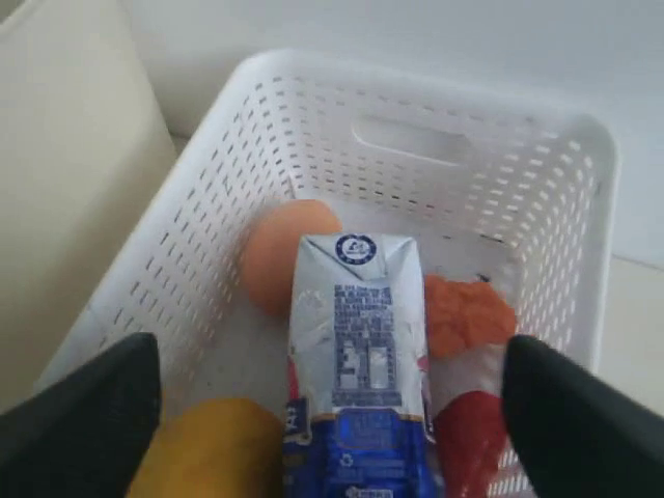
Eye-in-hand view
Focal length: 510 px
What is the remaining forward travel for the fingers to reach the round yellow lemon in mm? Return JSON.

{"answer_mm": 33}

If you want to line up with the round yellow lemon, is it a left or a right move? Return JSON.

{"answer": "left"}

